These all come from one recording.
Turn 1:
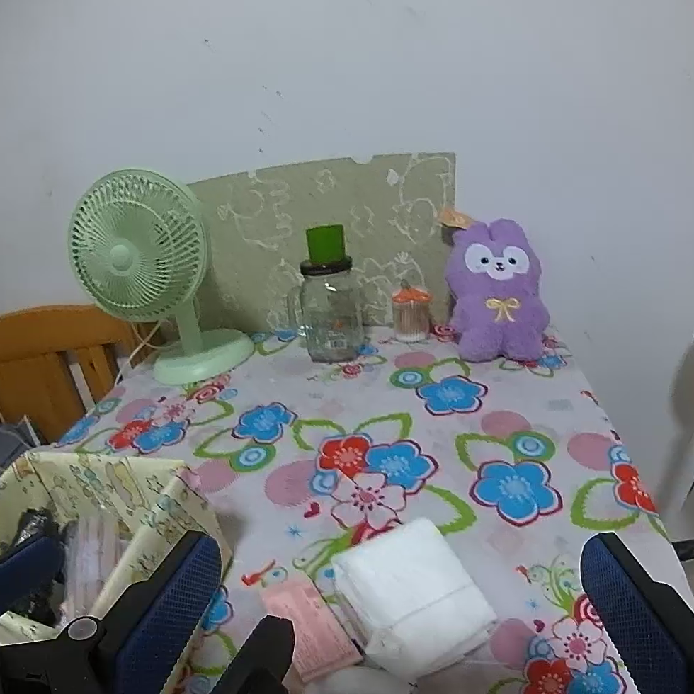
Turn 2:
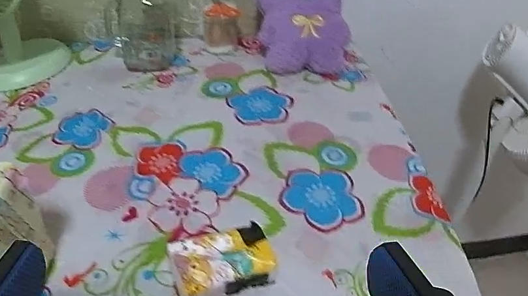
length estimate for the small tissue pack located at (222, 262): 7 cm
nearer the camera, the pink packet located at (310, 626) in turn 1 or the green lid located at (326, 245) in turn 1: The pink packet
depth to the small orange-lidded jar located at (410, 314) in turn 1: 64 cm
